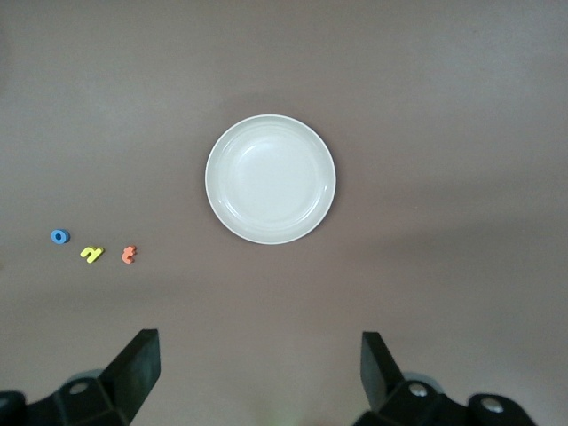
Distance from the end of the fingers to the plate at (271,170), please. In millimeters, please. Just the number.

394

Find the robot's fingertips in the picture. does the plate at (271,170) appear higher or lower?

higher

